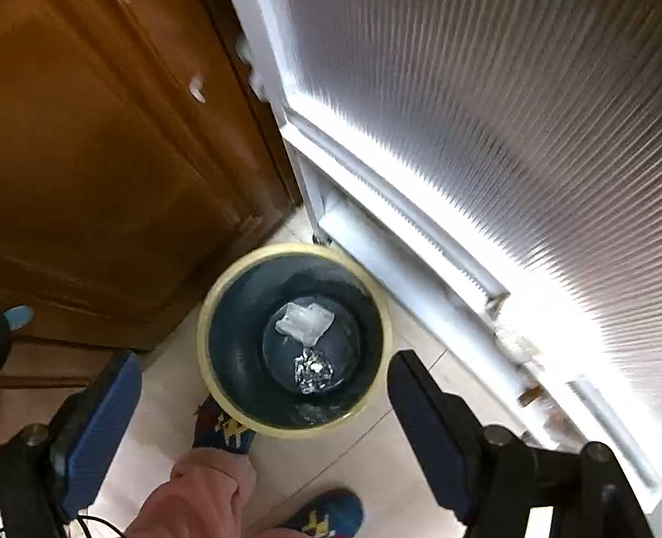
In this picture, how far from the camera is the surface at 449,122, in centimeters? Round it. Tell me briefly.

Somewhere near 19cm.

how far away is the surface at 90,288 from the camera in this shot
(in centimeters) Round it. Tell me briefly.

Looks like 39cm.

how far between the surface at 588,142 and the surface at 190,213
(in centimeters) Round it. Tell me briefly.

Estimated: 43cm.

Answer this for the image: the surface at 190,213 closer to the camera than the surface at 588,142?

No

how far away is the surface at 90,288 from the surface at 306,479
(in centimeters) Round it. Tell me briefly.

About 50cm, straight-line.

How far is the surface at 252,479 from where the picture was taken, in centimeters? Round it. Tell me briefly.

Around 59cm.

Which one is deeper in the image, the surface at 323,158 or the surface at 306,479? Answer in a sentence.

The surface at 306,479 is the farther one.

